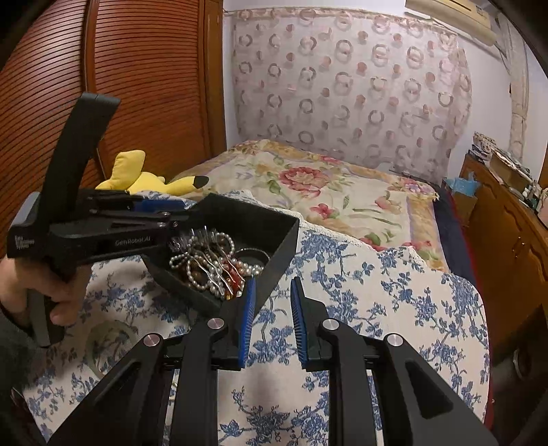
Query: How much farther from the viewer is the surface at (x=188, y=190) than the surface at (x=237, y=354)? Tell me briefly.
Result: Approximately 24.2 inches.
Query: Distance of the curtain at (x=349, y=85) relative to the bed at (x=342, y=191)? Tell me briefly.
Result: ~47.8 inches
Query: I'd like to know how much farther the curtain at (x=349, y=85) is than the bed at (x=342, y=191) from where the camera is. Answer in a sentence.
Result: It's 18.4 inches deeper.
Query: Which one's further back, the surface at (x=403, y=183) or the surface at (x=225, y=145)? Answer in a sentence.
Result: The surface at (x=225, y=145) lies farther out.
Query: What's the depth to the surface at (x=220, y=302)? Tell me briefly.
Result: About 8.2 inches.
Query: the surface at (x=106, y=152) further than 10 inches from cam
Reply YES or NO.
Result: YES
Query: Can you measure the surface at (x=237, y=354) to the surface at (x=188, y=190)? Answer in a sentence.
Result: That's roughly 27.6 inches.
